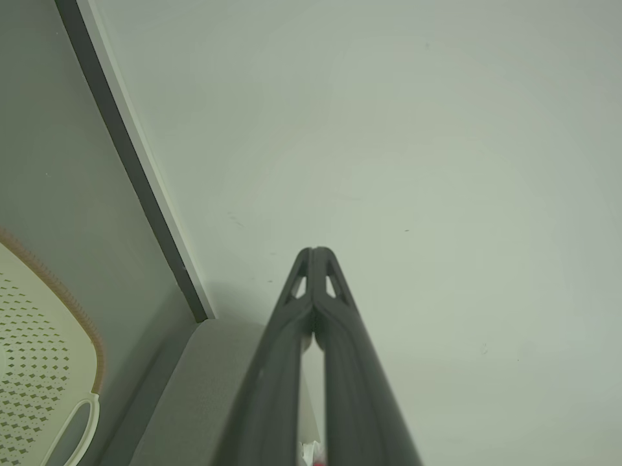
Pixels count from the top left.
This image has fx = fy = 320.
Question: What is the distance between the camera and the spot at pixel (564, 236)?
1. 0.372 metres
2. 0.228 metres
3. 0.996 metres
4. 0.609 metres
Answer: 4.

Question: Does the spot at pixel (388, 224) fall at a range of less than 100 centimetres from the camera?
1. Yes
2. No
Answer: 1.

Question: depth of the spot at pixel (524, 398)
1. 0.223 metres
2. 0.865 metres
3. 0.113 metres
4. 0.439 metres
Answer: 2.

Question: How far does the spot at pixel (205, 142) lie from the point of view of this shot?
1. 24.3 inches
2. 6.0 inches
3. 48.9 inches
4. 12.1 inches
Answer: 1.

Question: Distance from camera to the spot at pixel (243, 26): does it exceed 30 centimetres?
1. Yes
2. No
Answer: 1.

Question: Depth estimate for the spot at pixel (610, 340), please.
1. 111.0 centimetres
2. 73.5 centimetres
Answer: 2.

